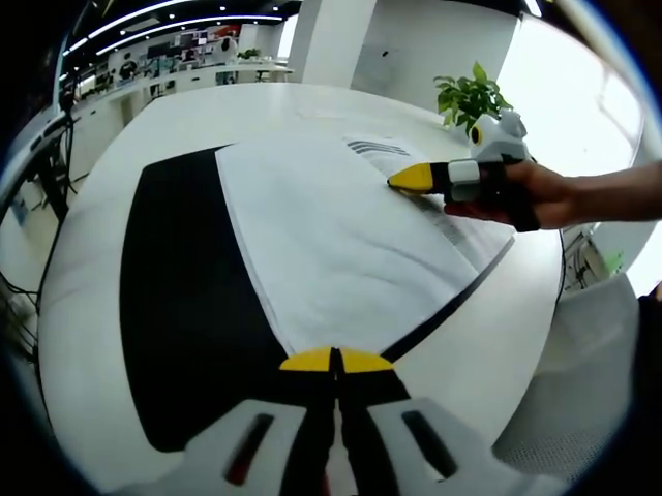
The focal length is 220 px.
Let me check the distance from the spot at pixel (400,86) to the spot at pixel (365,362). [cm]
roughly 331.5cm
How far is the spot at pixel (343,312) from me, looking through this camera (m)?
That's 0.138m.
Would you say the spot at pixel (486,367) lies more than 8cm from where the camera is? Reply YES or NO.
YES
